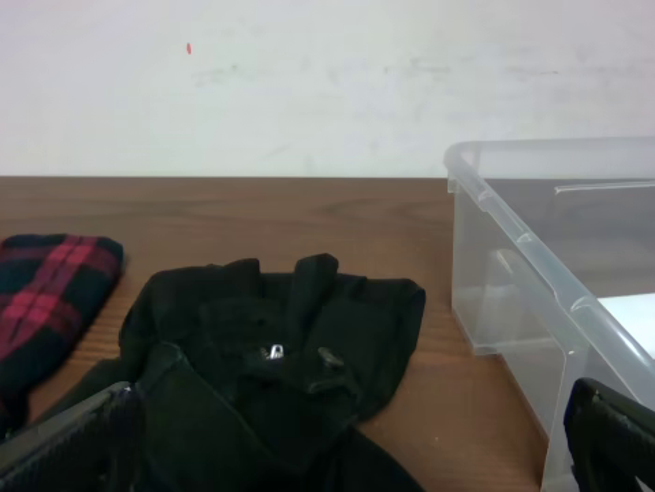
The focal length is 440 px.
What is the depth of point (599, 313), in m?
0.168
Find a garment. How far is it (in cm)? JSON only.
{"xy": [254, 412], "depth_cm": 20.7}
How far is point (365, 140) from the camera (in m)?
0.581
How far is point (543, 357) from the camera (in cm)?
25.0
